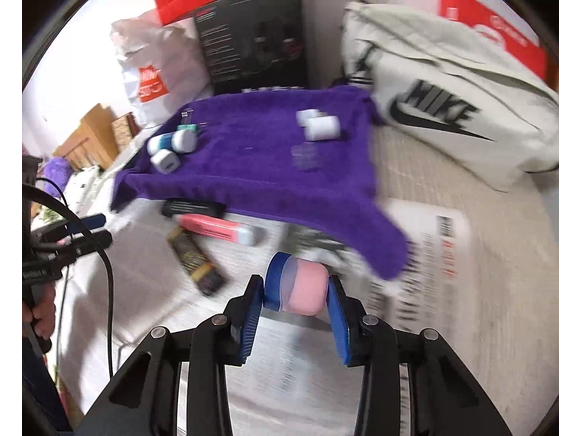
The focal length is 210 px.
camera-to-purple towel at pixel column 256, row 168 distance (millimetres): 216
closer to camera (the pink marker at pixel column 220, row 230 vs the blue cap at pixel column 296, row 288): blue cap
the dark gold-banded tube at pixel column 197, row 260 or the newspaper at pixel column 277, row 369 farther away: dark gold-banded tube
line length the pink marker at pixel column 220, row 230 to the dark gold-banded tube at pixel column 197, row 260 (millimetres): 32
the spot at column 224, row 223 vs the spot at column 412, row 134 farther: spot at column 412, row 134
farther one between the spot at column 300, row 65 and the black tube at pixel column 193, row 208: spot at column 300, row 65
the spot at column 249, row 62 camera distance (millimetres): 284
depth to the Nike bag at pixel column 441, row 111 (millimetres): 167
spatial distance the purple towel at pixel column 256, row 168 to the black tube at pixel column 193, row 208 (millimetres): 80
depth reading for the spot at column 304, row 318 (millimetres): 135
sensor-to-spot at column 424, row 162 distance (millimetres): 209
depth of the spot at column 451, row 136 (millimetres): 180
